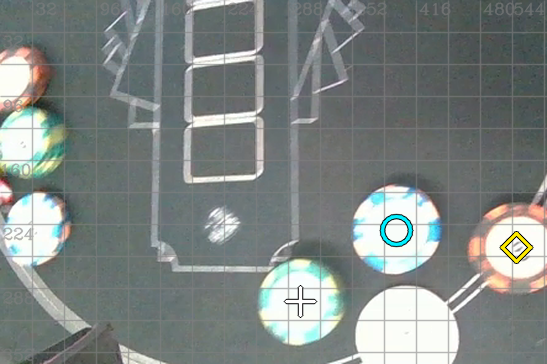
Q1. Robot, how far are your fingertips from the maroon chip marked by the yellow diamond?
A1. 5.7in

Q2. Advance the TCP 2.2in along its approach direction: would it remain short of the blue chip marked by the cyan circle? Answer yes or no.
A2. yes

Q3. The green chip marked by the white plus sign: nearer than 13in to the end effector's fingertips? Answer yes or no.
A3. yes

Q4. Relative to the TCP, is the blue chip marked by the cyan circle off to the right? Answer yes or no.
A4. yes

